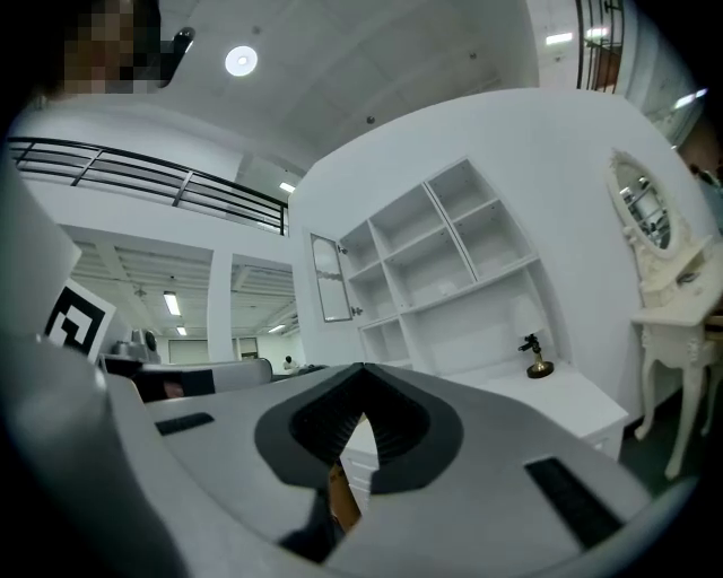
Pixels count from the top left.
Is the spot at pixel [381, 280] less than 2 metres from the camera?
=> yes
How far from the camera would you say the spot at pixel [438, 252] is in m? Digits only.
=> 1.0
Determine whether the spot at pixel [215, 251] is positioned farther from the camera than the spot at pixel [260, 322].
=> no
From the camera, how far is the spot at pixel [279, 305] in m? Digits only.
=> 3.9
How far back is the spot at pixel [276, 281] relative to the spot at pixel [262, 224], as seen by the camera in m? Digits only.
=> 0.4
I want to know how far the spot at pixel [381, 280] is from the spot at pixel [262, 224]. Use m. Digits only.
=> 2.2
